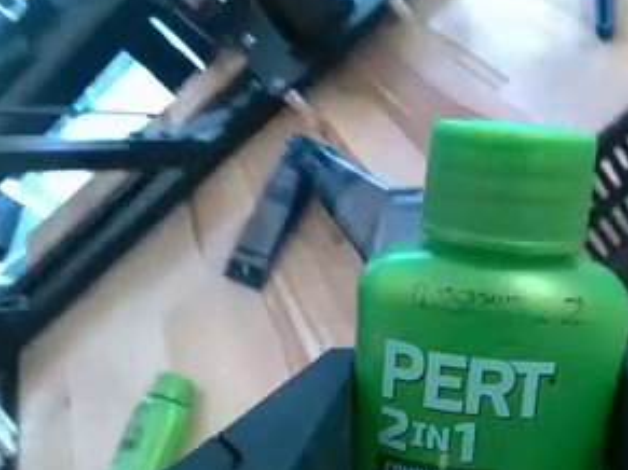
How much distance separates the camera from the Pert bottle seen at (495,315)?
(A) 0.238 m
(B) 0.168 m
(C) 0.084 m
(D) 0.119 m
(C) 0.084 m
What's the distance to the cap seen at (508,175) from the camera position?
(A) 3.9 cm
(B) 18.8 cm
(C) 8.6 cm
(C) 8.6 cm
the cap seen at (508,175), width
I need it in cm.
2.1 cm.
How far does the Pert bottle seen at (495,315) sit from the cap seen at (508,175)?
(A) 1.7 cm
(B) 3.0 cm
(A) 1.7 cm
